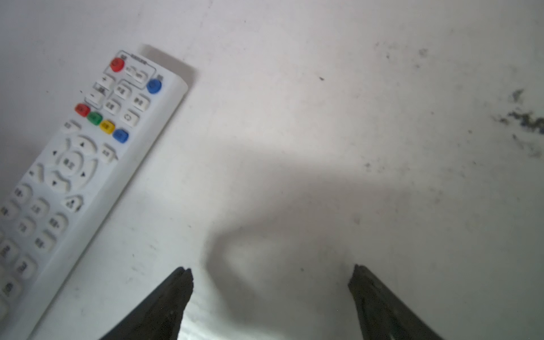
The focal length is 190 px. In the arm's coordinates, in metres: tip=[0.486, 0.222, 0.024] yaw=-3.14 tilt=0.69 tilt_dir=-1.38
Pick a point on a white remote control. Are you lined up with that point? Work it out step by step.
White remote control: pixel (59, 202)
Where the gripper would land if lowered vertically: (272, 270)
Gap right in the picture ~ -0.117 m
Gap up in the picture ~ 0.034 m
Picture right, in the arm's axes = (cos(yaw), sin(yaw)) = (cos(-3.14), sin(-3.14)) = (-1.000, -0.002)
Picture up, in the arm's axes = (-sin(yaw), cos(yaw)) = (0.002, -1.000)
Move = gap right * picture right + gap up * picture up = -0.117 * (-1.000, -0.002) + 0.034 * (0.002, -1.000) = (0.117, -0.034) m
New position = tip + move = (0.486, 0.222) + (0.117, -0.034) = (0.603, 0.188) m
Length of the move = sqrt(0.117**2 + (-0.034)**2) = 0.122 m
Lined up (within 0.02 m)? 0.122 >= 0.02, so no
